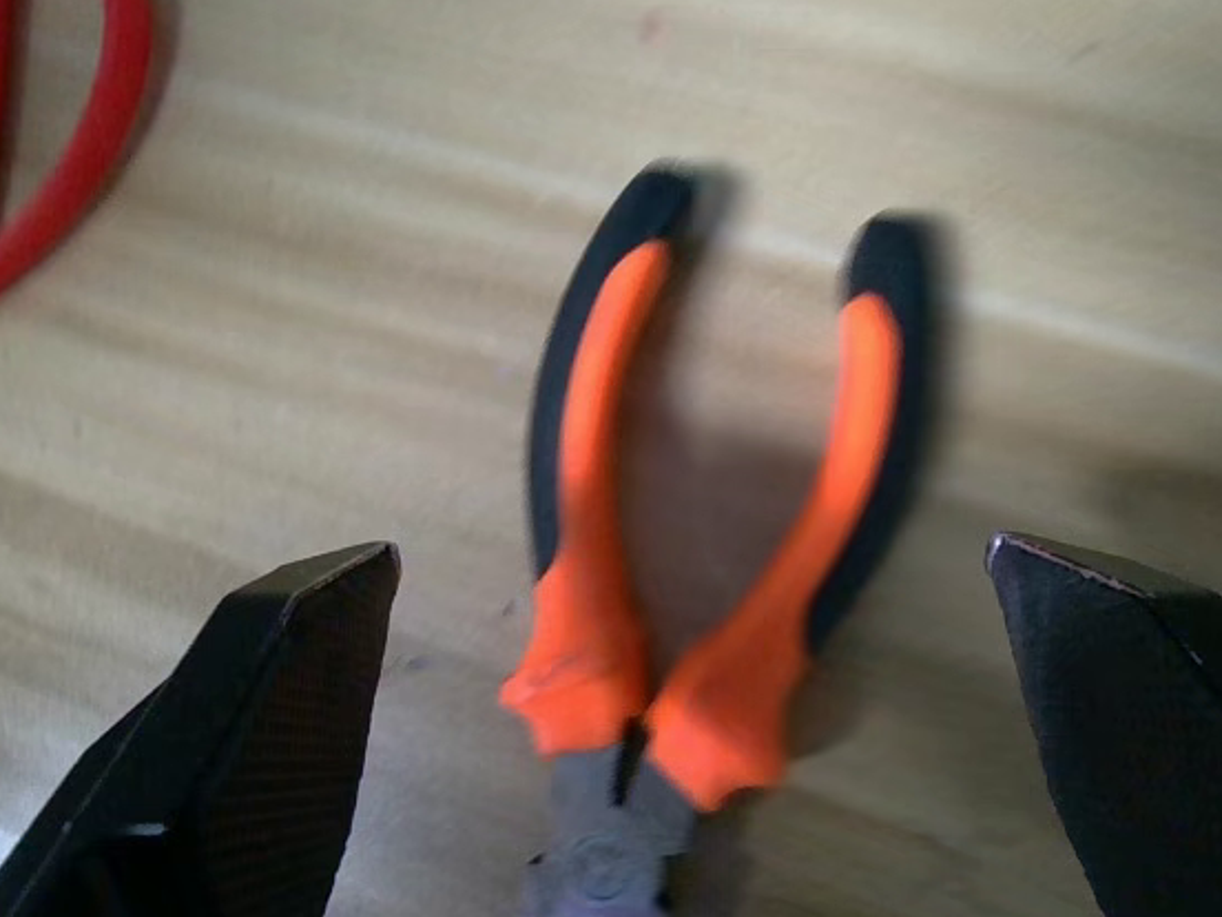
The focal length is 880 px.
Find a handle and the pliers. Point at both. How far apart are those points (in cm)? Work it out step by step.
Handle: at (574, 687), depth ≈ 12.0 cm
Pliers: at (638, 769), depth ≈ 11.9 cm
Gap in the image plane ≈ 1.4 cm
Depth gap = 12.0 - 11.9 = 0.1 cm
Total distance = √(gap in the image plane² + depth gap²) = √(1.4² + 0.1²) = 1.4 cm
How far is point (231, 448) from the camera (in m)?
0.156
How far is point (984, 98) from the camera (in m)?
0.142
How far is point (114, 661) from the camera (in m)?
0.153
